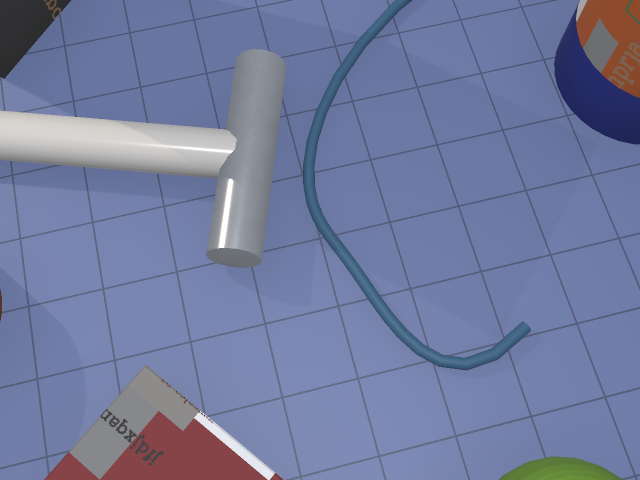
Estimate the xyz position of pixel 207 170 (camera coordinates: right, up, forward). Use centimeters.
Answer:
(-5.6, 3.4, 39.1)

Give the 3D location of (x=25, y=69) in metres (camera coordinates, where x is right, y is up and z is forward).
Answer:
(-0.161, 0.093, 0.432)

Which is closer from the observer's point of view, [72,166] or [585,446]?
[585,446]

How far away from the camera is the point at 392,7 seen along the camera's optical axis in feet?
1.445

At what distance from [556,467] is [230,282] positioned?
172mm

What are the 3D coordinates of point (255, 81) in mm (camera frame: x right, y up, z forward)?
(-33, 80, 399)

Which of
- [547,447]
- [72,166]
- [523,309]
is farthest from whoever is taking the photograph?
[72,166]

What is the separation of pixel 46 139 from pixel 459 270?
0.214m

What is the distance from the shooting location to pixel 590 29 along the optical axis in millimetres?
379

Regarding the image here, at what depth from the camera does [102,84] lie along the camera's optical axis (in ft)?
1.406

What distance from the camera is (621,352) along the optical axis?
0.375 metres

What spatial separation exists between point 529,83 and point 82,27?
25.0 cm

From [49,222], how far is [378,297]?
6.69 inches

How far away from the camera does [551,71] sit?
1.419ft

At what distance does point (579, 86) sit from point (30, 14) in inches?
11.51

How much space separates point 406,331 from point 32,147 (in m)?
0.205

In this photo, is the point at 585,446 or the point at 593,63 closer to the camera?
the point at 585,446

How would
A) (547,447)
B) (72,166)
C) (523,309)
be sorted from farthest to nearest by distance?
(72,166)
(523,309)
(547,447)

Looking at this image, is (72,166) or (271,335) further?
(72,166)

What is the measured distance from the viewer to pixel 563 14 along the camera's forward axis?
44.7 centimetres

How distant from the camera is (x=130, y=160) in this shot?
0.390 metres

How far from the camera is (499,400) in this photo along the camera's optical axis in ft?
1.203

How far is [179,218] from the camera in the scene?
40.0cm
